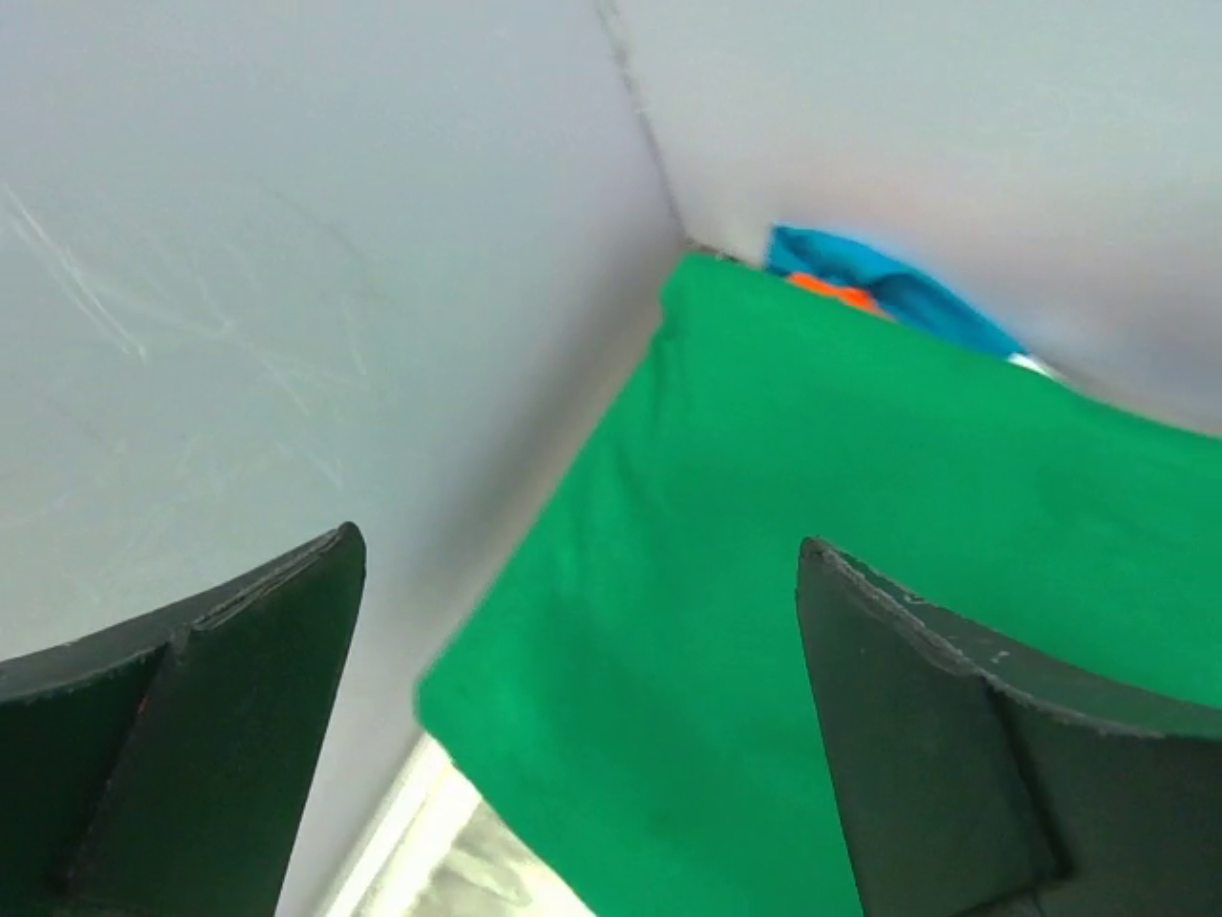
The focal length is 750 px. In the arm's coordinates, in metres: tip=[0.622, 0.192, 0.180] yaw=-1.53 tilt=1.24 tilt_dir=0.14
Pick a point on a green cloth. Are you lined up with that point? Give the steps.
Green cloth: pixel (621, 702)
Where the gripper would land, going straight down: (689, 627)
Error right in the image ≈ -0.024 m
Error up in the image ≈ -0.024 m
Image right, in the arm's axes = (cos(yaw), sin(yaw)) = (cos(-1.53), sin(-1.53)) = (0.041, -0.999)
Image up, in the arm's axes = (-sin(yaw), cos(yaw)) = (0.999, 0.041)
Move = error right × image right + error up × image up = -0.024 × (0.041, -0.999) + (-0.024) × (0.999, 0.041) = (-0.025, 0.023) m
New position = tip + move = (0.622, 0.192) + (-0.025, 0.023) = (0.597, 0.215) m
Length of the move = √((-0.025)² + 0.023²) = 0.034 m
Lined up (within 0.02 m)? 0.034 ≥ 0.02, so no
